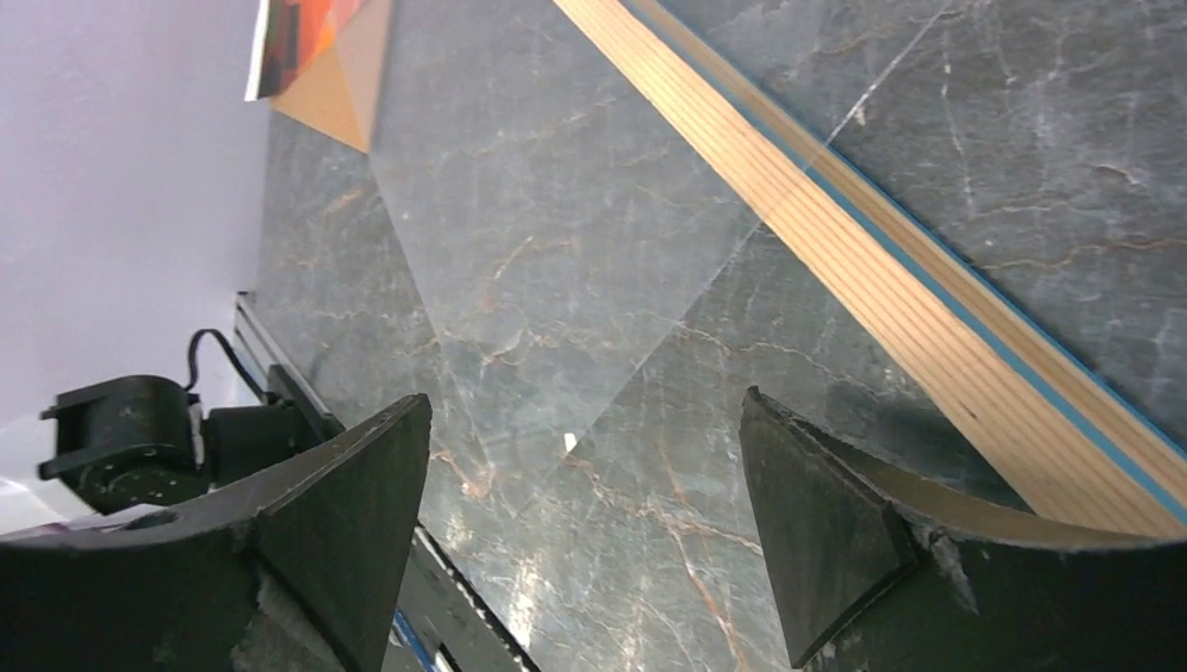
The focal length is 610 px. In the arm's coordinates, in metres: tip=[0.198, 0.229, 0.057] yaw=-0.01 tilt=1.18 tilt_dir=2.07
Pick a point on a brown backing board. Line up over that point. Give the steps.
Brown backing board: at (1102, 482)
Spot straight below the gripper: (713, 399)
Error right in the picture ≈ 0.094 m
Error up in the picture ≈ -0.009 m
Picture right, in the arm's axes = (cos(yaw), sin(yaw)) = (cos(-0.01), sin(-0.01)) = (1.000, -0.010)
Picture up, in the arm's axes = (-sin(yaw), cos(yaw)) = (0.010, 1.000)
Move = error right × picture right + error up × picture up = 0.094 × (1.000, -0.010) + (-0.009) × (0.010, 1.000) = (0.094, -0.010) m
Goal = tip + move = (0.198, 0.229) + (0.094, -0.010) = (0.292, 0.219) m
Length of the move = √(0.094² + (-0.010)²) = 0.095 m
Lined up already (within 0.02 m)? 0.095 ≥ 0.02, so no
